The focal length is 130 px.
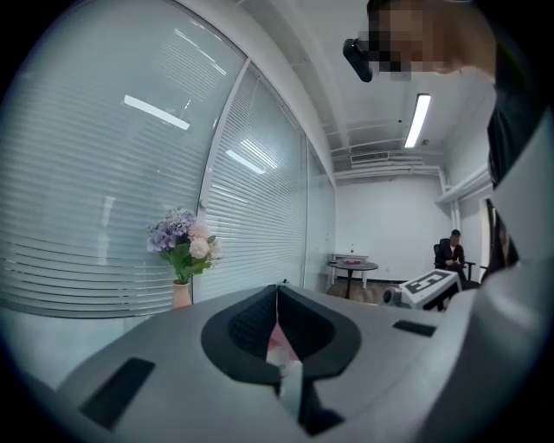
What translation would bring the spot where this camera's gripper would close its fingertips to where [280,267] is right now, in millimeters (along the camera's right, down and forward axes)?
(24, 286, 815)

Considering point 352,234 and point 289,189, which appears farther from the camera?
point 352,234

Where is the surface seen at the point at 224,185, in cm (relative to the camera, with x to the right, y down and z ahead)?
(-22.6, -15.7, 53.5)

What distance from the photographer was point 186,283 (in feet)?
0.967

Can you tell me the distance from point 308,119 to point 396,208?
2.857 m

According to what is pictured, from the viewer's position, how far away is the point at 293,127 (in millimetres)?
1179

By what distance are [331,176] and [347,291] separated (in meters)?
2.346

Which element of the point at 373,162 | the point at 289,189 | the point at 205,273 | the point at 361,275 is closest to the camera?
the point at 205,273

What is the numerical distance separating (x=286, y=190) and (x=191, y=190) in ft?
2.332

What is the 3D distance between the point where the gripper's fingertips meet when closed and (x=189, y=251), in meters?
0.256

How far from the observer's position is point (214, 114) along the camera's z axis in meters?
0.461

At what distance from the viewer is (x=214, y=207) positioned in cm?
49.3

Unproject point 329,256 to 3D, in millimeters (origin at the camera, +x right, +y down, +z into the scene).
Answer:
(1060, 704, 2470)

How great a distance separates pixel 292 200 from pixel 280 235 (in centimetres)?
34.7

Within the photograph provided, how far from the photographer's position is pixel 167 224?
10.04 inches

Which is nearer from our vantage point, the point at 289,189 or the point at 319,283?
the point at 289,189

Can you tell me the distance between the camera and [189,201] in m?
0.411

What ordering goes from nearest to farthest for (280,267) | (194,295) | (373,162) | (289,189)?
(194,295)
(280,267)
(289,189)
(373,162)

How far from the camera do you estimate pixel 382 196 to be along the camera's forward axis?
8.906 ft

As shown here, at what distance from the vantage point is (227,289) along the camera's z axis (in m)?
0.531

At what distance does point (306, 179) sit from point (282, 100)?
2.824 ft

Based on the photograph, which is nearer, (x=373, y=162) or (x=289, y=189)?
(x=289, y=189)

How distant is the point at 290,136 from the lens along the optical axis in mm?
1106

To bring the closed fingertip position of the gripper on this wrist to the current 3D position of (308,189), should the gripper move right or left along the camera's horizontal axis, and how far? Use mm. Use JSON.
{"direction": "right", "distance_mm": 355}

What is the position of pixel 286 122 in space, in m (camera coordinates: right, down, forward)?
(0.089, -0.930, 1.047)

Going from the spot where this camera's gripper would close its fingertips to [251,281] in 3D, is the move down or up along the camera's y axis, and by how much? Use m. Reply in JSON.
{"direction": "down", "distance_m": 0.272}

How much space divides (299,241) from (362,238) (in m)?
2.478
